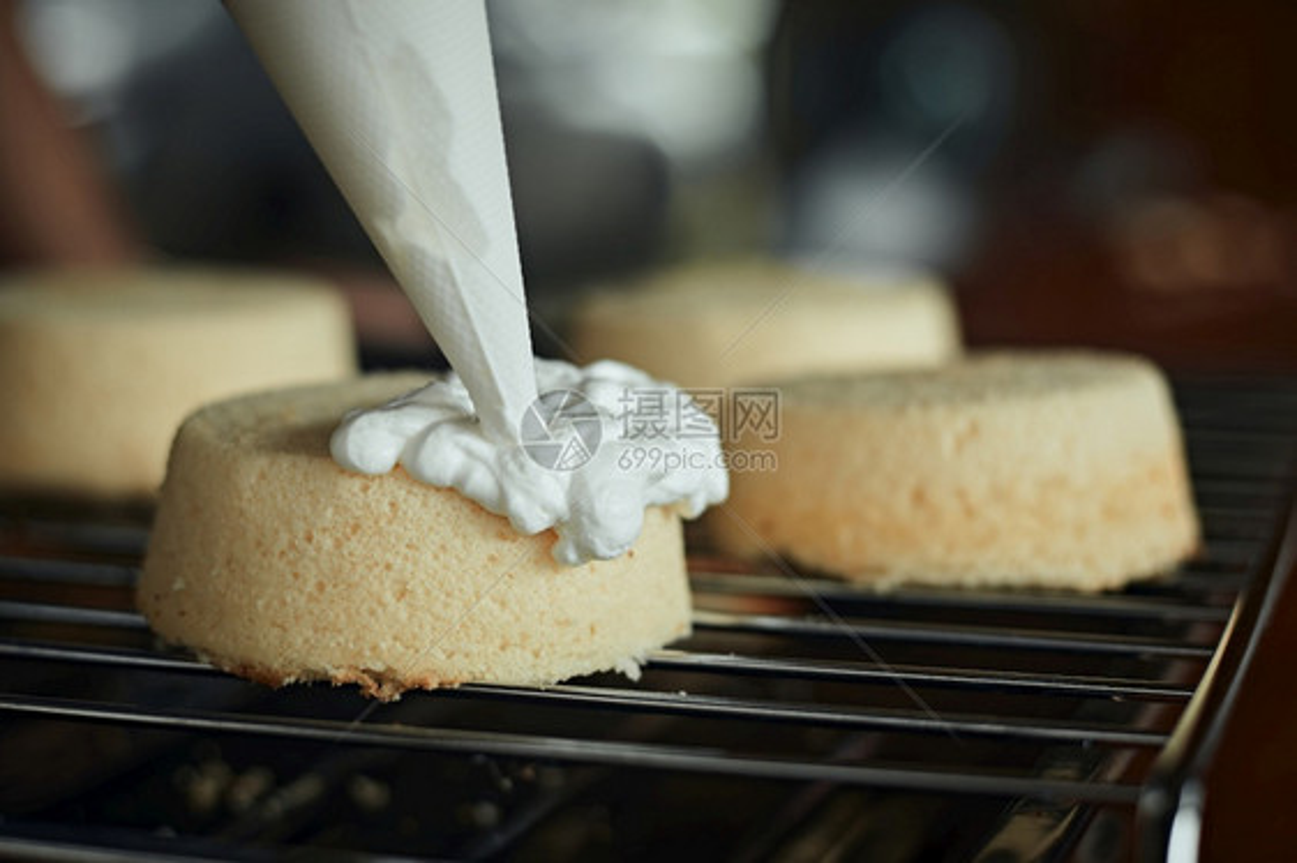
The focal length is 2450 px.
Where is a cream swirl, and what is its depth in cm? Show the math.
Location: (552, 453)
Edges: (335, 439), (723, 467)
Size in pixels = sqrt((723 - 335)^2 + (467 - 439)^2) = 389 px
True size ≈ 5.5 cm
Depth = focal length * true size / size in pixels = 2450 * 5.5 / 389 = 34.6 cm
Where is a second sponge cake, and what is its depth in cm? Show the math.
Location: (972, 474)
Edges: (732, 483), (1185, 469)
Size in pixels = sqrt((1185 - 732)^2 + (483 - 469)^2) = 453 px
True size ≈ 7.8 cm
Depth = focal length * true size / size in pixels = 2450 * 7.8 / 453 = 42.2 cm
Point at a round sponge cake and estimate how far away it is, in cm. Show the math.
Location: (379, 564)
Edges: (158, 513), (684, 633)
Size in pixels = sqrt((684 - 158)^2 + (633 - 513)^2) = 540 px
True size ≈ 7.8 cm
Depth = focal length * true size / size in pixels = 2450 * 7.8 / 540 = 35.4 cm
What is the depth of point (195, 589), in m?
0.363
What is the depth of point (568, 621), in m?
0.354
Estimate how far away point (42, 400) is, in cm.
47.4
